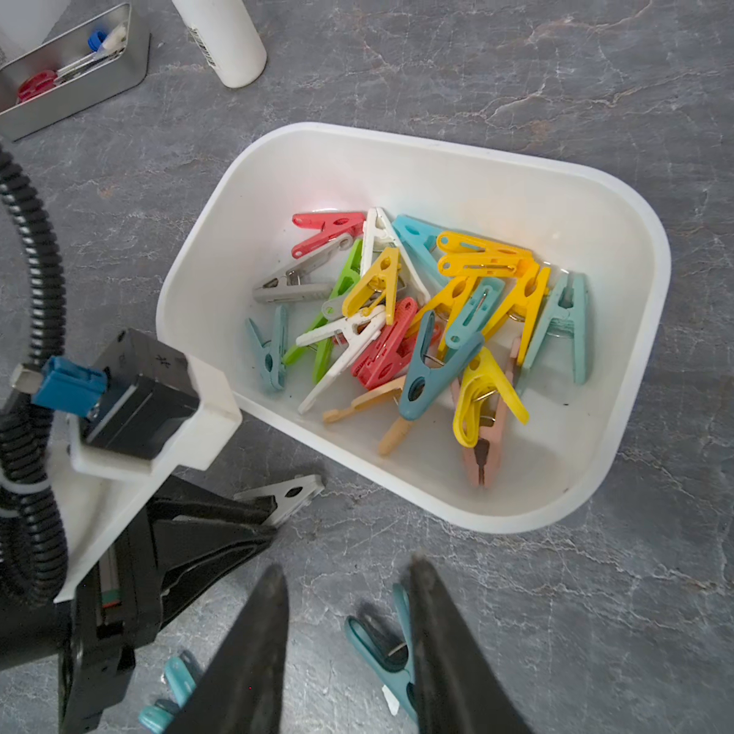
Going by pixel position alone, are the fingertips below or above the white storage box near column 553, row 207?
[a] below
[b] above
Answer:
a
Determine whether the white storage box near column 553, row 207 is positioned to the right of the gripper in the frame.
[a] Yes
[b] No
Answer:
a
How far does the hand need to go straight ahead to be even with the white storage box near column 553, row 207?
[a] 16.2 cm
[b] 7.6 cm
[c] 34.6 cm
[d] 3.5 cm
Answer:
a
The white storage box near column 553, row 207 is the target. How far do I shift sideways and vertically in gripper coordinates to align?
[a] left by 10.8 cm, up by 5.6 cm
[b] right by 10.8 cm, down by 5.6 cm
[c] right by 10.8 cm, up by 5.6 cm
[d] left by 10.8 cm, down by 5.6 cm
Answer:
c
